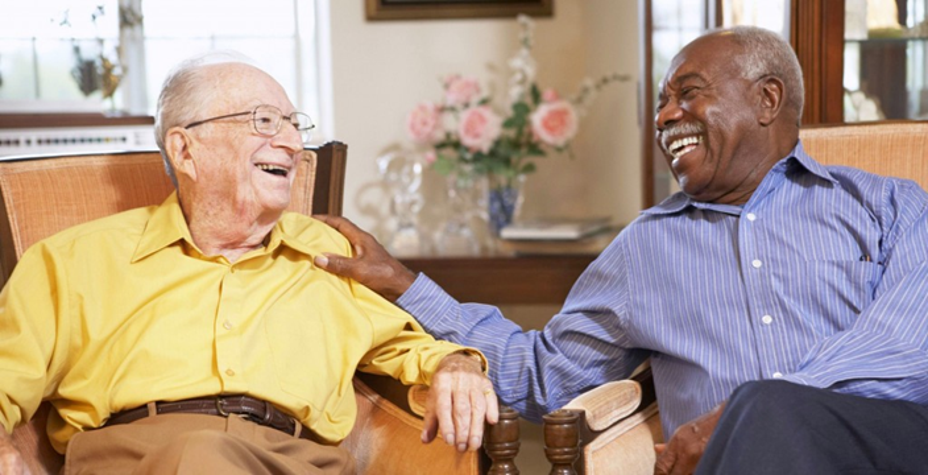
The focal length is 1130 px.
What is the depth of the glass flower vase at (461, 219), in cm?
423.0
